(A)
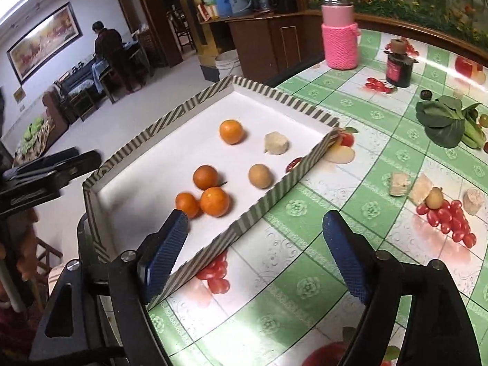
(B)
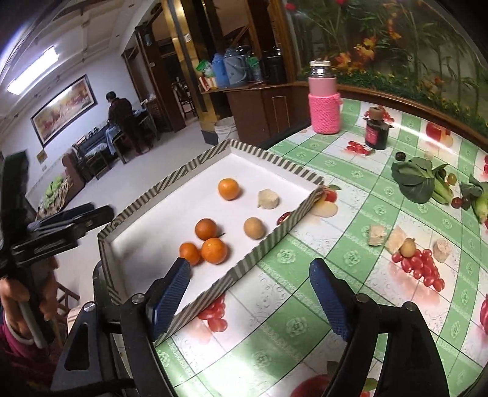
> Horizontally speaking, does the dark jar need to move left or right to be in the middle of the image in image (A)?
Left.
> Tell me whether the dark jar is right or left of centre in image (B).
Right.
